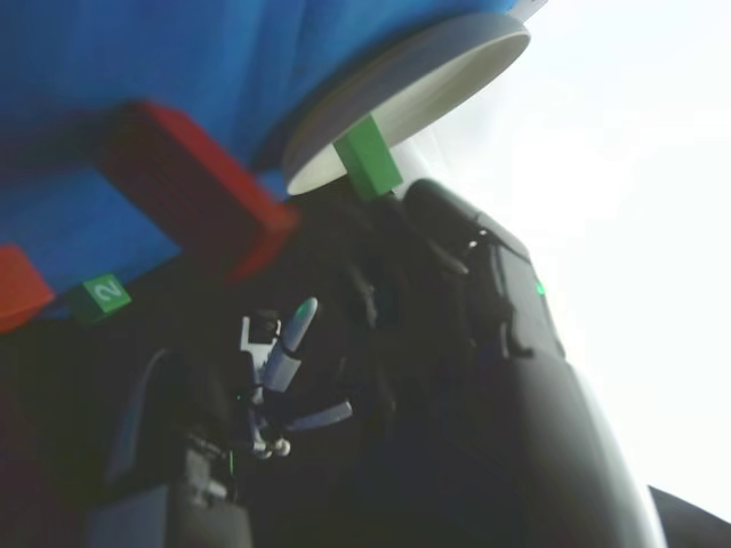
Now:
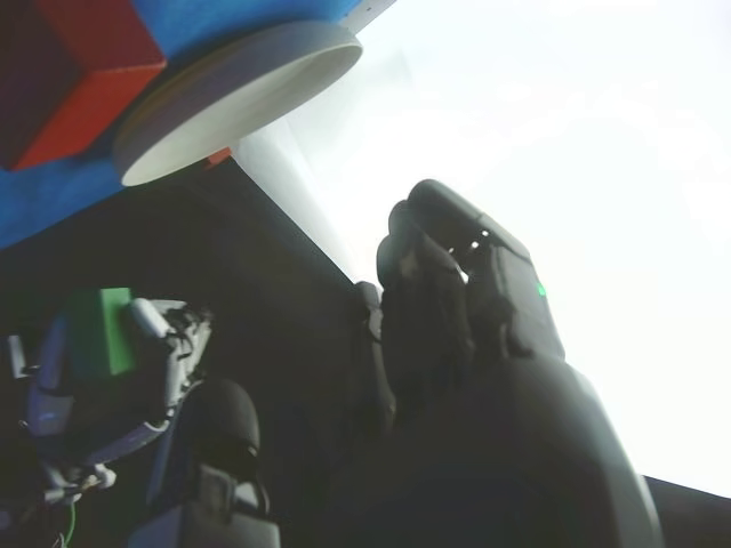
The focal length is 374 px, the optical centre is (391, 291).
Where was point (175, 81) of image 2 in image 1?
[345, 78]
